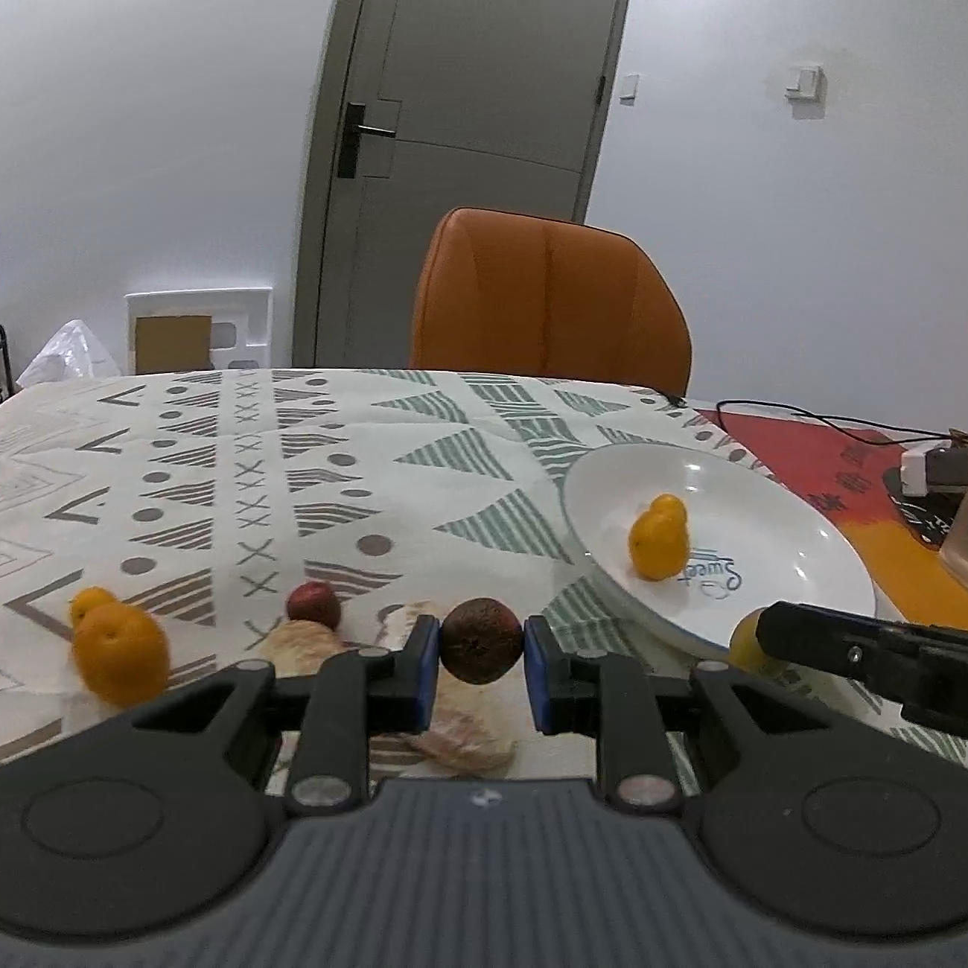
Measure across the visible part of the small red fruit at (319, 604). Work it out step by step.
Actual size ≈ 2.4 cm
Edge pixels: (288, 596), (341, 610)
Apparent size = sqrt((341 - 288)^2 + (610 - 596)^2) = 55 px
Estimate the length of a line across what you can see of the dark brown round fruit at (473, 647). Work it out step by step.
Actual size ≈ 2.2 cm
Edge pixels: (449, 672), (510, 610)
Apparent size = sqrt((510 - 449)^2 + (672 - 610)^2) = 87 px
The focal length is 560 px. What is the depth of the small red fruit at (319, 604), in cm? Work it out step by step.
Distance from the camera = focal length * actual size / apparent size = 560 * 2.4 / 55 = 24.4 cm
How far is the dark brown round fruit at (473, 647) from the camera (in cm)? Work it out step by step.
Distance from the camera = focal length * actual size / apparent size = 560 * 2.2 / 87 = 14.2 cm
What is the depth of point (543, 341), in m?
0.821
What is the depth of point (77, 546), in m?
0.235
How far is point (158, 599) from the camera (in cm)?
22.2
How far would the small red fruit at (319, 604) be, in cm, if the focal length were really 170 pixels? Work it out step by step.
Distance from the camera = focal length * actual size / apparent size = 170 * 2.4 / 55 = 7.4 cm
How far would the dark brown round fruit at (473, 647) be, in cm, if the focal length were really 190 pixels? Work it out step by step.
Distance from the camera = focal length * actual size / apparent size = 190 * 2.2 / 87 = 4.8 cm
